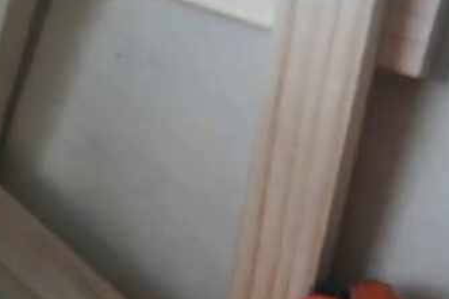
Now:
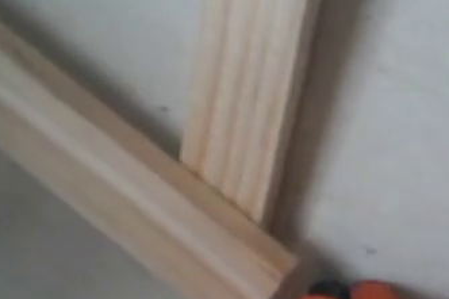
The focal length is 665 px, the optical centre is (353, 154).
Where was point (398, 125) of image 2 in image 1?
out of view
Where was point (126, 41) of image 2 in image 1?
[171, 260]
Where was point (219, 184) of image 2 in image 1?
out of view
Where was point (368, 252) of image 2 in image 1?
out of view
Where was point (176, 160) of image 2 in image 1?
out of view
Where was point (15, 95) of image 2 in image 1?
out of view
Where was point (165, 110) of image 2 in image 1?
out of view
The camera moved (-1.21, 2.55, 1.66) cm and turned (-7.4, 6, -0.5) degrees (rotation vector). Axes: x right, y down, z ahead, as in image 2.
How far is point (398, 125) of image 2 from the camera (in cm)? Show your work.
Match in image 1: out of view, so can't triangulate
Estimated depth ≈ 11.4 cm
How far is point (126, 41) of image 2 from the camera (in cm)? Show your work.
Match in image 1: (171, 260)
Lens distortion: small
Without the rotation = (171, 260) rotated by (7.4, -6, 0.5) degrees = (96, 173)
Disparity in y = 173 - 41 = 132 px
Pixels from centre = 173 - 154 = 19 px
Depth = (focal length × move down - pixels from centre × move ahead) / disparity = (665 × 2.55 - 19 × 1.66) / 132 = (1695.75 - 31.54) / 132 = 1664.21 / 132 = 12.6 cm
